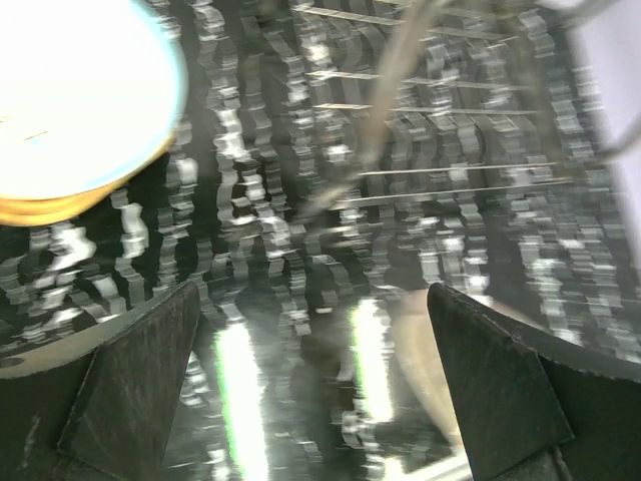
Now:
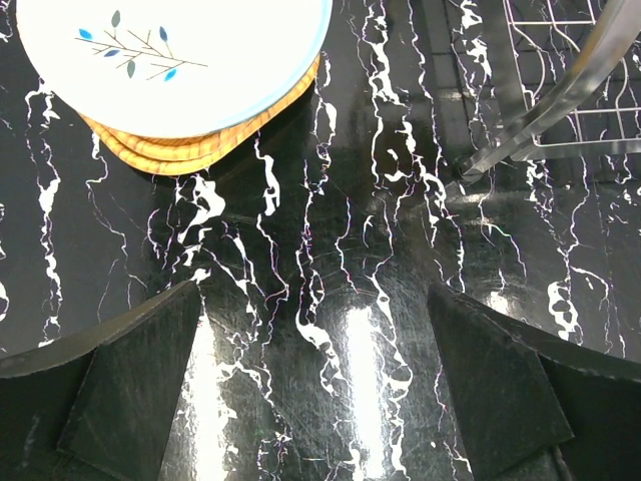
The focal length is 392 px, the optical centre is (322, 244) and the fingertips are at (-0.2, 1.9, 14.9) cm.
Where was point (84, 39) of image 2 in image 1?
out of view
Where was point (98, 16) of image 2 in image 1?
out of view
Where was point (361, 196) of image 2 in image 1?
[211, 238]
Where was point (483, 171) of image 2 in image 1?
[316, 214]
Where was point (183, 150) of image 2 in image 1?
[41, 206]
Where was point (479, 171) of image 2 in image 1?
[312, 214]
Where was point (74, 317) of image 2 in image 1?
out of view
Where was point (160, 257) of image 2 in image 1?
[14, 302]
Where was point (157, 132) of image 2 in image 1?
[15, 195]
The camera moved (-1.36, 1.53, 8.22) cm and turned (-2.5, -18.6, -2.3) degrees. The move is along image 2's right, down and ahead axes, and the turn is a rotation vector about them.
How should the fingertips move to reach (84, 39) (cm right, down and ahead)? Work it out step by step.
Match in image 1: out of view, so can't triangulate
Depth ≈ 25.7 cm
Right of the camera ≈ -15.8 cm
Down from the camera ≈ -13.6 cm
Offset = (right, down, depth) − fingertips = (-15.8, -13.6, 25.7) − (-0.2, 1.9, 14.9) = (-15.6, -15.5, 10.8) cm
Is that point where the fingertips would close? no
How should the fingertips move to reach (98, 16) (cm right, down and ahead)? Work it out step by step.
Match in image 1: out of view, so can't triangulate
Depth ≈ 26.0 cm
Right of the camera ≈ -15.0 cm
Down from the camera ≈ -15.3 cm
Offset = (right, down, depth) − fingertips = (-15.0, -15.3, 26.0) − (-0.2, 1.9, 14.9) = (-14.8, -17.2, 11.1) cm
Is that point where the fingertips would close? no
